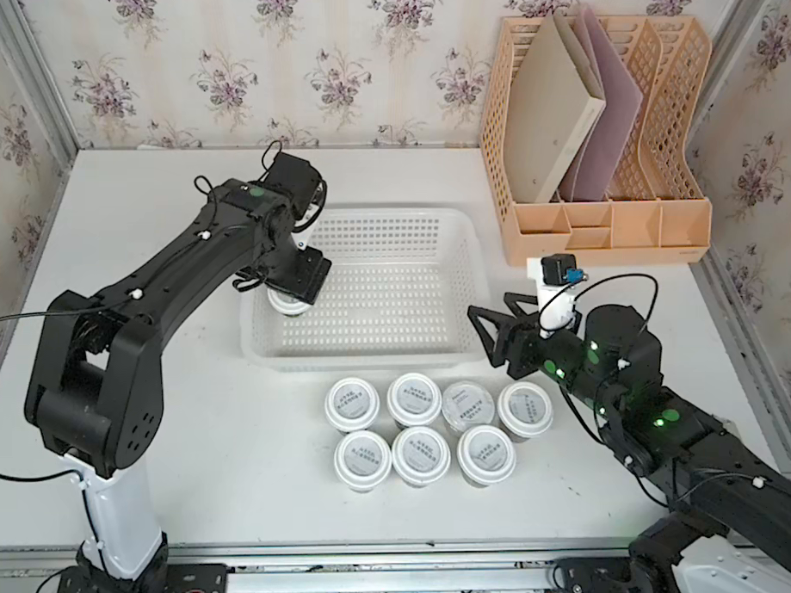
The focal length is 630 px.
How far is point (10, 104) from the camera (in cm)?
106.5
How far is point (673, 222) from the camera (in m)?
1.069
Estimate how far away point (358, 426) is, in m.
0.815
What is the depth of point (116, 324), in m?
0.506
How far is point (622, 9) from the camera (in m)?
1.061
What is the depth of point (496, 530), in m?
0.801
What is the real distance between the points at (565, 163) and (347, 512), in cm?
58.9
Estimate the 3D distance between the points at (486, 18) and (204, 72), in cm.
51.3
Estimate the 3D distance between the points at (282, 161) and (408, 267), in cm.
37.8
